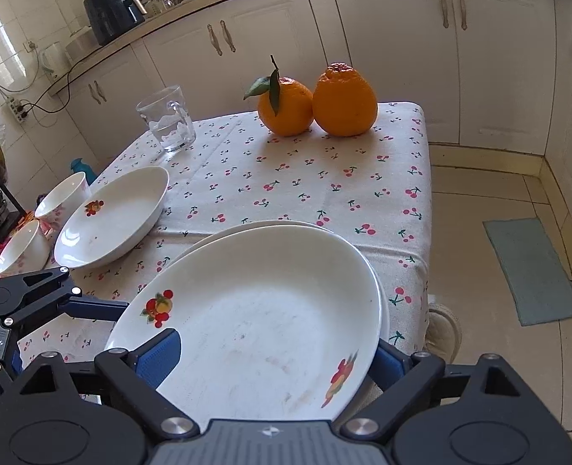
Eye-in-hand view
The camera is separated from the spot at pixel x=392, y=131 by 36.5 cm.
The distance from the camera to the spot at pixel x=438, y=254 comes out to 87.0 cm.
The spot at pixel x=491, y=184 is more remote from the camera than the spot at pixel x=504, y=230 by 15.1 cm.
The spot at pixel x=262, y=452 and the spot at pixel x=491, y=184 sit about 125.9 cm from each other.
